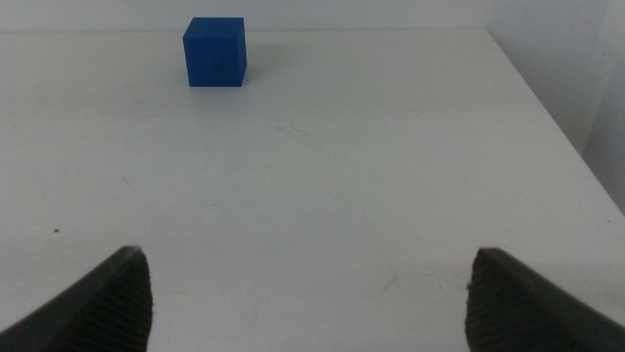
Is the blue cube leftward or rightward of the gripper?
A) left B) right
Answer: A
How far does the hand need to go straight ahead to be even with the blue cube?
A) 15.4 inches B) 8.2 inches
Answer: A
